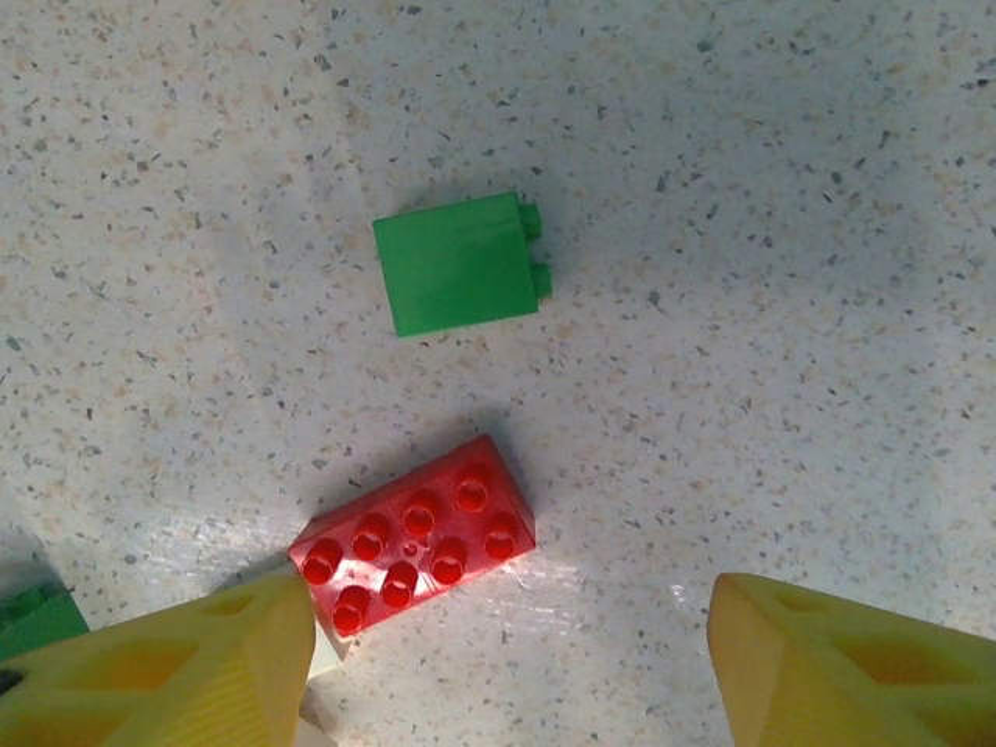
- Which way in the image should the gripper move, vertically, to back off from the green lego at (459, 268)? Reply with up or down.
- down
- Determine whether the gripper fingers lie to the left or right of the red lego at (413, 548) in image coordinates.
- right
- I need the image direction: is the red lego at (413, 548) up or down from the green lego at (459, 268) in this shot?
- down
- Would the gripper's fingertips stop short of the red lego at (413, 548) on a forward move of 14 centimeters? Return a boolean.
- false
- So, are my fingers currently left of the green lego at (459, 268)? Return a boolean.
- false
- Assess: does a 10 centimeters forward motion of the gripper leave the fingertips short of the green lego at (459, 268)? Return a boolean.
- false
